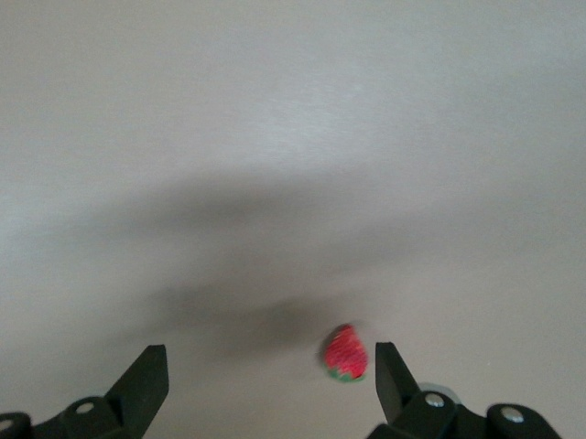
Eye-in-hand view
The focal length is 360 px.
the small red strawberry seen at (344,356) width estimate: 29 mm
